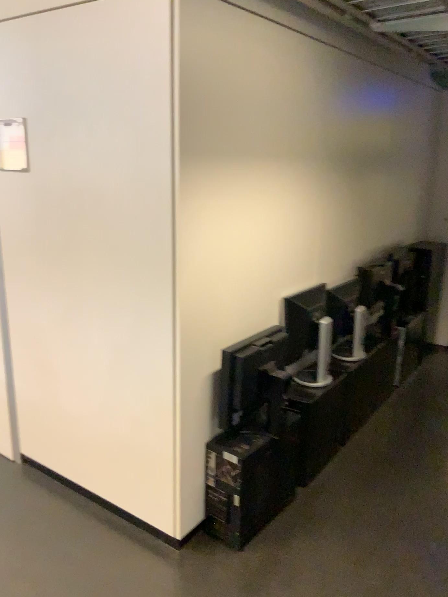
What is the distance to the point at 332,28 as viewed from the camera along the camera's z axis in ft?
8.12

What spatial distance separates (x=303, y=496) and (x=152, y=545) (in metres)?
0.76

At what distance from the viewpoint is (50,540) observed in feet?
7.15

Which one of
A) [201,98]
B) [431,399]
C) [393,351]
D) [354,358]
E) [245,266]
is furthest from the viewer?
[431,399]

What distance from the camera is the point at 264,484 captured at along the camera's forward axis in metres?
2.28

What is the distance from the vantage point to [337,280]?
3.06 metres

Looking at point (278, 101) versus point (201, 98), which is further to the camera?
point (278, 101)

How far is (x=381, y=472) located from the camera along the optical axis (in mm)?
2690

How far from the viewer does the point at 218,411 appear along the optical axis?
2.10m

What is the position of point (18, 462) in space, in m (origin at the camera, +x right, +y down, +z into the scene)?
(-1.08, 0.86, 2.73)

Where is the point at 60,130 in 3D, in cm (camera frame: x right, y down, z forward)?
(-64, -66, 203)

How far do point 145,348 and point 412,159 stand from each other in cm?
258

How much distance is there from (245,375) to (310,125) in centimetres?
124

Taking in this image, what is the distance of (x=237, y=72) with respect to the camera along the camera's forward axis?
195 cm

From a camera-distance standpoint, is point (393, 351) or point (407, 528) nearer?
point (407, 528)

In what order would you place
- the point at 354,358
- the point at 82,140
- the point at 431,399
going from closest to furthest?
the point at 82,140 < the point at 354,358 < the point at 431,399

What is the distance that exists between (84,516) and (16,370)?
0.78m

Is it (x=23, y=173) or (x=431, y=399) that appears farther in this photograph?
(x=431, y=399)

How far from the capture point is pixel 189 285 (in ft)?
6.36

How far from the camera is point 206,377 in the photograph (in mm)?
2075

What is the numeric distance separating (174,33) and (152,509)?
1810 mm

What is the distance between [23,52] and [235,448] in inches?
70.8

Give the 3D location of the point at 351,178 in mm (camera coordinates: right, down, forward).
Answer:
(741, -695, 3015)
